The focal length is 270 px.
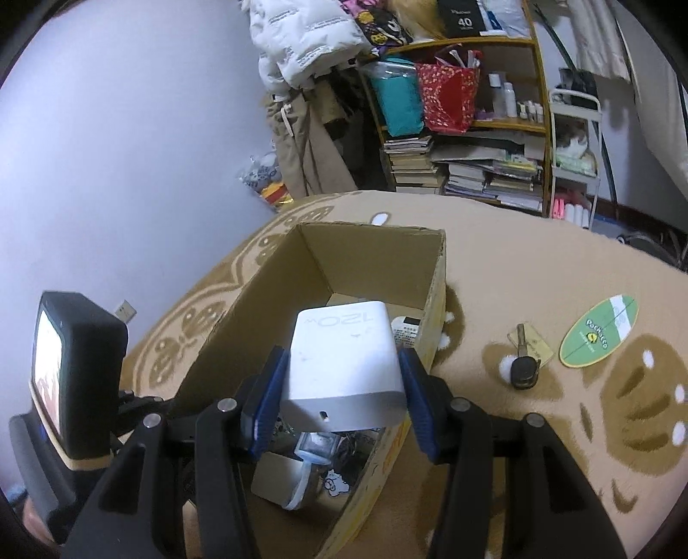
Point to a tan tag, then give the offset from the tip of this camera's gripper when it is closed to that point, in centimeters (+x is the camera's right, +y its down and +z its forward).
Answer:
[539, 347], offset (18.4, 2.1, 6.4)

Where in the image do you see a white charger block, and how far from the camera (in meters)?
(344,356), 0.102 meters

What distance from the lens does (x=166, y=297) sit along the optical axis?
1.032 meters

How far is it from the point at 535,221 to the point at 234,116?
1.273m

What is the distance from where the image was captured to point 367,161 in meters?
1.146

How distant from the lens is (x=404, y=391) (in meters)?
0.088

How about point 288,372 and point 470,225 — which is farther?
point 470,225

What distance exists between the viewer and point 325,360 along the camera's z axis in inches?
3.99

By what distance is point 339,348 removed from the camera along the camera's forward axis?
4.14 inches

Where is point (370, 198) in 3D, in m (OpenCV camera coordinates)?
(0.053, -0.167, 0.489)

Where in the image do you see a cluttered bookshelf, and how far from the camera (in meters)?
(465,142), 0.846 meters

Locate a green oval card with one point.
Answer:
(600, 331)

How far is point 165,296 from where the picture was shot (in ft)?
3.368

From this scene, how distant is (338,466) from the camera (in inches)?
6.43

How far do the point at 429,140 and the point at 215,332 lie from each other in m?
0.997

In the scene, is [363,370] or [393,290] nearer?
[363,370]

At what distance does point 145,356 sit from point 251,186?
929 millimetres

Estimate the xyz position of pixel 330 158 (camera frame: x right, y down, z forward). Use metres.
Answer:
(-0.053, -0.541, 1.042)

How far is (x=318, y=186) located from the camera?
1143 millimetres

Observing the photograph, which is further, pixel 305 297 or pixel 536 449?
pixel 305 297

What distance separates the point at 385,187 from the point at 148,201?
3.501 ft
